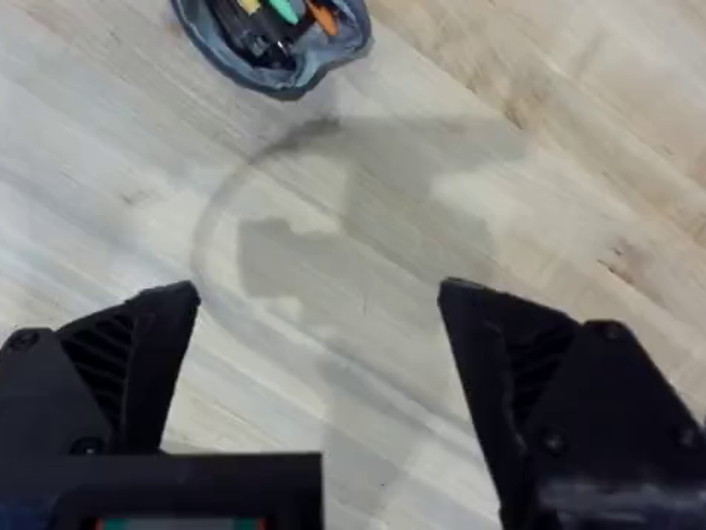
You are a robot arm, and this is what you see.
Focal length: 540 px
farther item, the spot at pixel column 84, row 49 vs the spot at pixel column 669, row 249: the spot at pixel column 669, row 249
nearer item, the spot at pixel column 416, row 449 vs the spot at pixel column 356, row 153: the spot at pixel column 356, row 153
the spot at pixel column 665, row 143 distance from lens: 0.425 m
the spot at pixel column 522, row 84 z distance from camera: 0.404 m
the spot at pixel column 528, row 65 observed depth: 0.401 m
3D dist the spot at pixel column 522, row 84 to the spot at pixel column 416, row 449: 0.308 m
